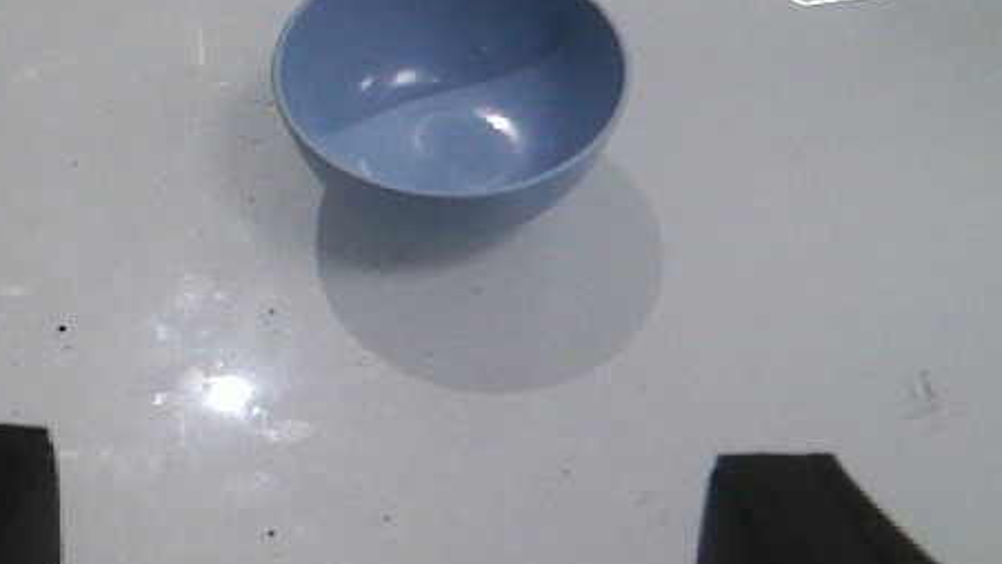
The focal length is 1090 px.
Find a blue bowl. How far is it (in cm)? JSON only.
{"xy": [449, 81], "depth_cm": 47.2}
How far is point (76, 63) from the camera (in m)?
0.500
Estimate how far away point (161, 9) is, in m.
0.522
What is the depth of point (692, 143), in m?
0.460
